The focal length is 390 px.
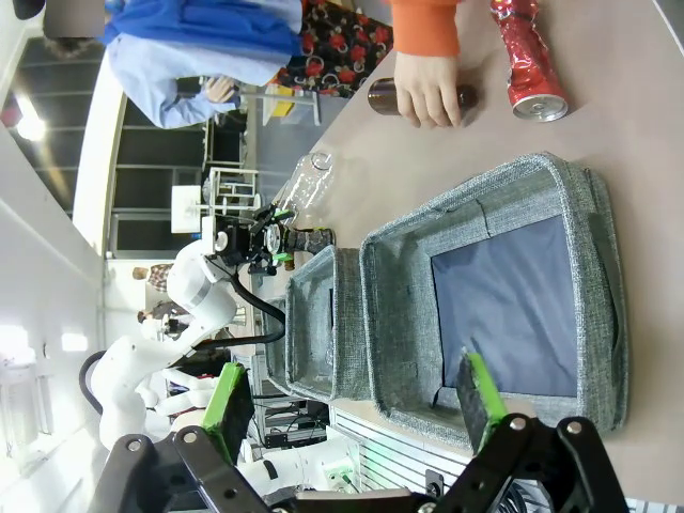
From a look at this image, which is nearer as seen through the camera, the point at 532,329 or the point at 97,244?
the point at 532,329

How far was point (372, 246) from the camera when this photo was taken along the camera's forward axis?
46.4 centimetres

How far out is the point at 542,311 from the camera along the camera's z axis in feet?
1.05

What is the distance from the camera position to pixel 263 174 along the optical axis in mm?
4981

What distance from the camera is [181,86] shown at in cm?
115.3

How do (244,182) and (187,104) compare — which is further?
(244,182)

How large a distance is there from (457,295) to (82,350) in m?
4.80

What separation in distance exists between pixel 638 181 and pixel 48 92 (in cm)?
734.0

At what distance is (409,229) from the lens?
1.399 feet

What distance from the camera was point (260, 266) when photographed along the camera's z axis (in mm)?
800

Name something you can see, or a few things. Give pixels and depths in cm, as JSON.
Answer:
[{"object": "red can", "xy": [529, 64], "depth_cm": 27.5}]

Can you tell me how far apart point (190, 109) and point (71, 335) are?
3.64 metres

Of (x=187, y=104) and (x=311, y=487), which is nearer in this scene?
(x=311, y=487)

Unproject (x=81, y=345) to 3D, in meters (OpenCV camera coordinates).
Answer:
(-3.121, 0.969, 3.844)

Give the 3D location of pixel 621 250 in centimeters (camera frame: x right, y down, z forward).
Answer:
(22.0, -1.1, 25.0)

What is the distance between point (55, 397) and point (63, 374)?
41.3 centimetres

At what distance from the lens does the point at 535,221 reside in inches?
12.73

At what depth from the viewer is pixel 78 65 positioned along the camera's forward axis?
4.92 m
